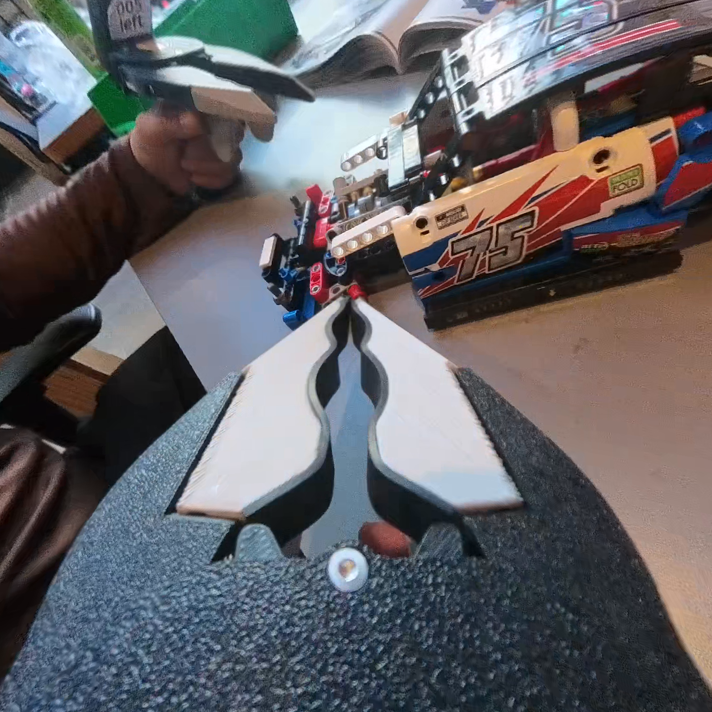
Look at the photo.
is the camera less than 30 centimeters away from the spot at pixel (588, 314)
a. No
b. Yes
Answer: b
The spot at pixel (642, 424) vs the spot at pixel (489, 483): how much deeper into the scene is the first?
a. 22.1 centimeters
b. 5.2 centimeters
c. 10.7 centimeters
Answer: b
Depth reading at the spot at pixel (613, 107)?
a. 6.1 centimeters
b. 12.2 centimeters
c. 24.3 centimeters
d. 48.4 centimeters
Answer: b
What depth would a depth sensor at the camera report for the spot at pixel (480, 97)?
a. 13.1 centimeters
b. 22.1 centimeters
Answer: a
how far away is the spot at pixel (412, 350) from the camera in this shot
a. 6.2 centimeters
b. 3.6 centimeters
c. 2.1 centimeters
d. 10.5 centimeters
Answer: d
